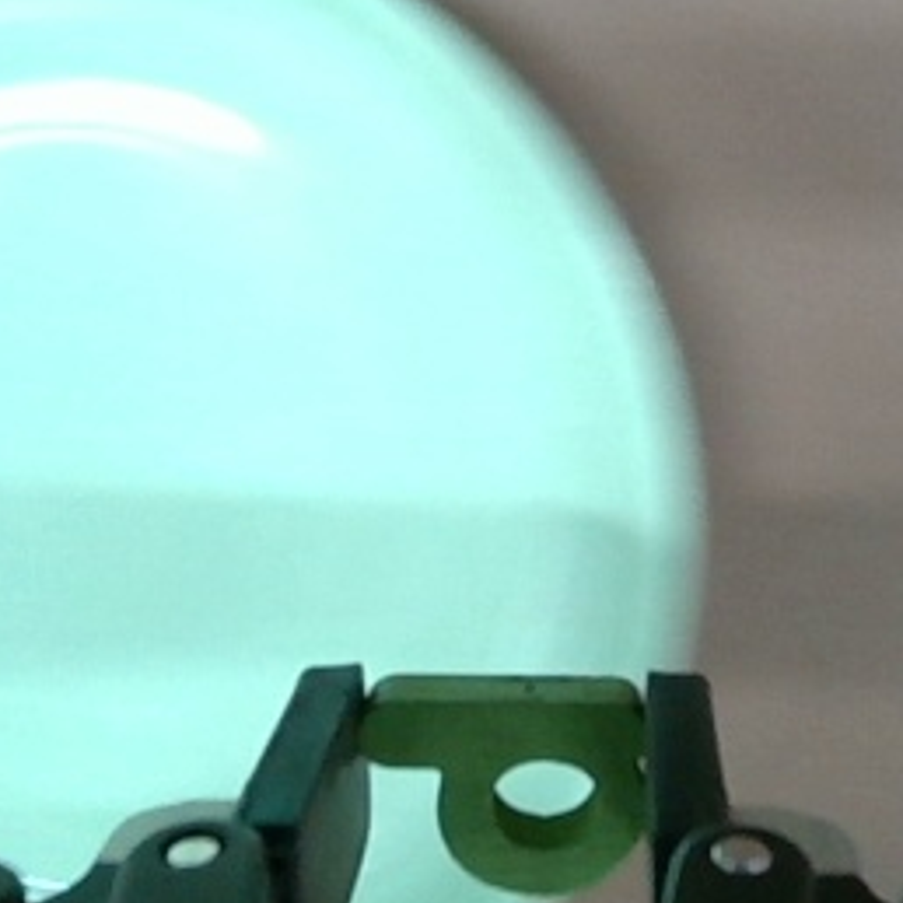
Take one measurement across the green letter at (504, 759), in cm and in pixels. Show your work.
Physical span ≈ 2.5 cm
Edge pixels: (504, 677), (504, 890)
Apparent span = 890 - 677 = 213 px
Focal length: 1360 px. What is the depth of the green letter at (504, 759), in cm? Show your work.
Depth = focal length * physical span / apparent span = 1360 * 2.5 / 213 = 16.0 cm
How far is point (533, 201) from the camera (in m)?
0.202
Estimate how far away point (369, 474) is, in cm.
22.5
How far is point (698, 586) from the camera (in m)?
0.236
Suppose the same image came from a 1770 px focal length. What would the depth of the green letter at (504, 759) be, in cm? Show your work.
Depth = focal length * physical span / apparent span = 1770 * 2.5 / 213 = 20.8 cm
